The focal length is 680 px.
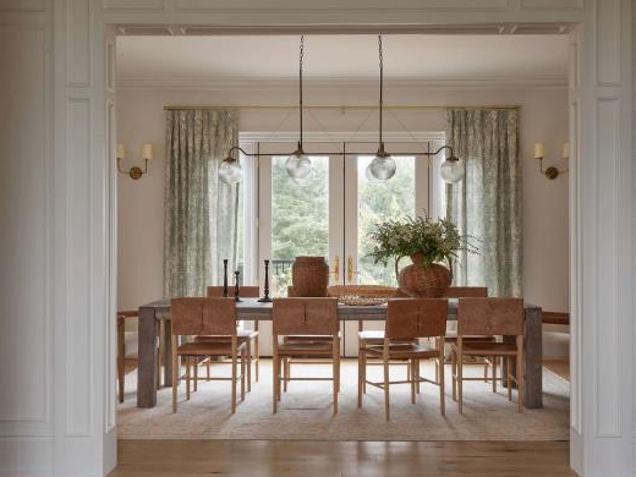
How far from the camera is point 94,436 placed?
3577 mm

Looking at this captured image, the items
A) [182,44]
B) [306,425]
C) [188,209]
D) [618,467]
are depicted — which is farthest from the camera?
[188,209]

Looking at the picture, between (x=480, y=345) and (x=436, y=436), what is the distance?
1.02m

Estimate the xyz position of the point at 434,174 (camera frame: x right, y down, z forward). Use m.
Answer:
(1.28, -0.71, 7.43)

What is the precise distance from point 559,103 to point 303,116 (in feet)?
8.99

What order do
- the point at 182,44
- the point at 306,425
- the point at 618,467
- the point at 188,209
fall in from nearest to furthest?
the point at 618,467
the point at 306,425
the point at 182,44
the point at 188,209

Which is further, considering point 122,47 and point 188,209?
point 188,209

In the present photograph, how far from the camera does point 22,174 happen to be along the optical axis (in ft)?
12.0

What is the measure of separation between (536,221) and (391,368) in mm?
2215

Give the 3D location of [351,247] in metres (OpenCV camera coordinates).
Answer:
(0.37, 0.10, 7.45)

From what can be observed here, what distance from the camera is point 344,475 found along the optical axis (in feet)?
12.0

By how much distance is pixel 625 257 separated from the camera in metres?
3.60

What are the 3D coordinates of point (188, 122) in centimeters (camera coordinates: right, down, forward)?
(-138, -124, 727)

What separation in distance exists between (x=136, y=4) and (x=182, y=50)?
2662 mm

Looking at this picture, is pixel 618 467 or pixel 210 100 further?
pixel 210 100

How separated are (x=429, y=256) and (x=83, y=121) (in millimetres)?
2831

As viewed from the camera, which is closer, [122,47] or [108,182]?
[108,182]

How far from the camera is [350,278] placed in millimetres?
7424

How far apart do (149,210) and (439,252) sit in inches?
136

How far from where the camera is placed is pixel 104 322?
11.8 ft

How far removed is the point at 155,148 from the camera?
734 centimetres

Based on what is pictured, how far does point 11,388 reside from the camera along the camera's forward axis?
3645 millimetres

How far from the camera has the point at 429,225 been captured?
5375 mm
